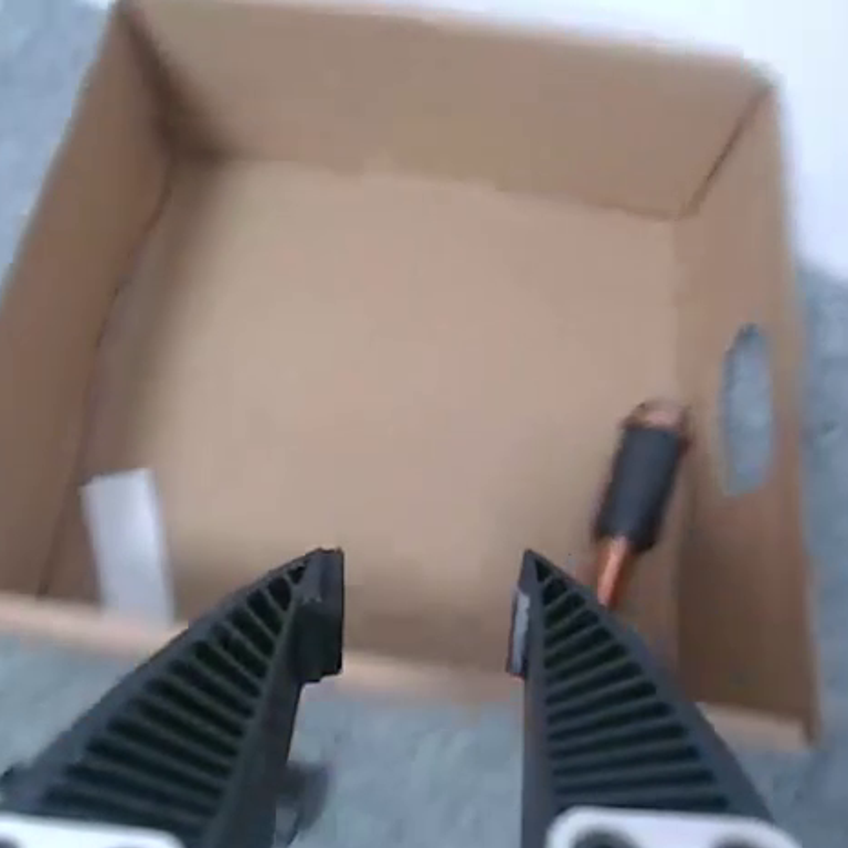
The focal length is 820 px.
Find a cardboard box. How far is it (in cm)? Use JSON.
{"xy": [359, 273], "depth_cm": 27.4}
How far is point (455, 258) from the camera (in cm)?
27.8
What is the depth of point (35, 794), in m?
0.077
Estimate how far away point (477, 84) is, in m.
0.248
